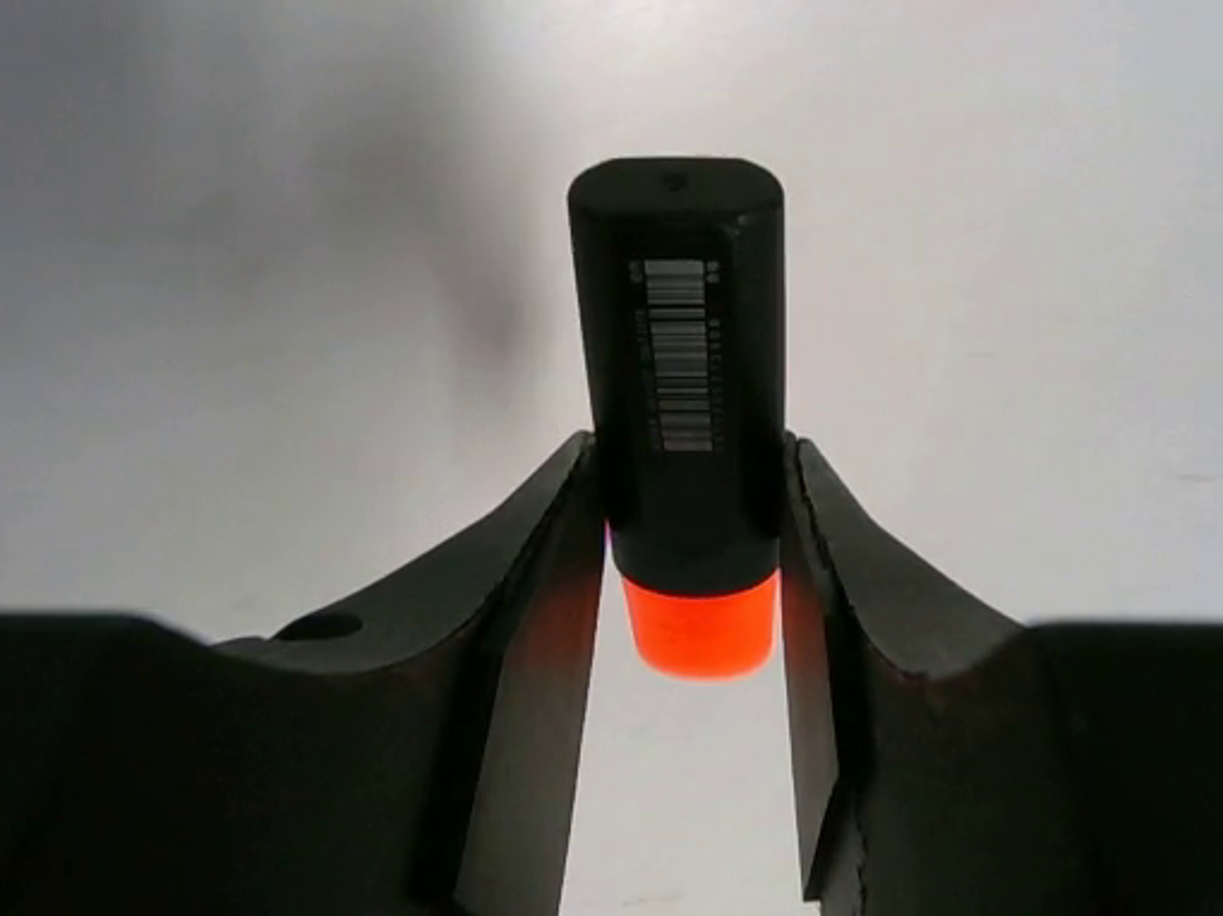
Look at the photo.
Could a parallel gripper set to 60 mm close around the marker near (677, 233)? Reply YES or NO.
YES
